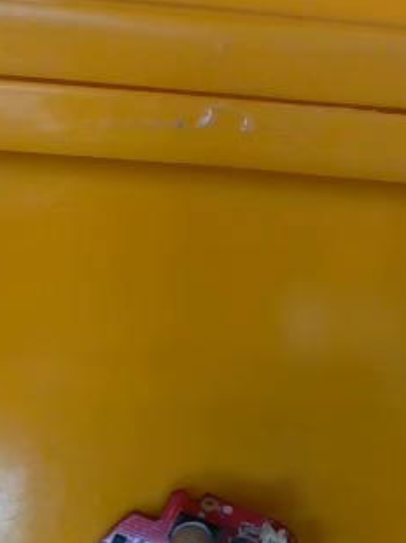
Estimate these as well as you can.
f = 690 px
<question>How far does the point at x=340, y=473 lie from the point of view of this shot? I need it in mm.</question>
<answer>271mm</answer>
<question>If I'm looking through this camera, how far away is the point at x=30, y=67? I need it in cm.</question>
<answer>14.7cm</answer>
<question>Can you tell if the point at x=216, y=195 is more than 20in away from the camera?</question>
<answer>No</answer>
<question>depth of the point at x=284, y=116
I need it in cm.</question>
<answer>15.9cm</answer>
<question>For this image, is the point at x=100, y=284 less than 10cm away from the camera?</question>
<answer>No</answer>
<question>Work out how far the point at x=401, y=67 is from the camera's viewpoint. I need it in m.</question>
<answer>0.160m</answer>
